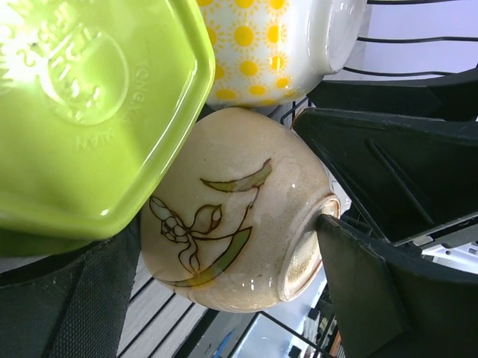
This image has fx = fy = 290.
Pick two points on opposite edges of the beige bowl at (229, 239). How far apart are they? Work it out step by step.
Real size ≈ 8.9 cm
Edge pixels: (192, 300), (296, 135)
Size in pixels = √((296 - 192)² + (300 - 135)²) = 195 px
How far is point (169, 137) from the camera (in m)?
0.095
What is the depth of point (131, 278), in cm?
11.0
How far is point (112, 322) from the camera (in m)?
0.091
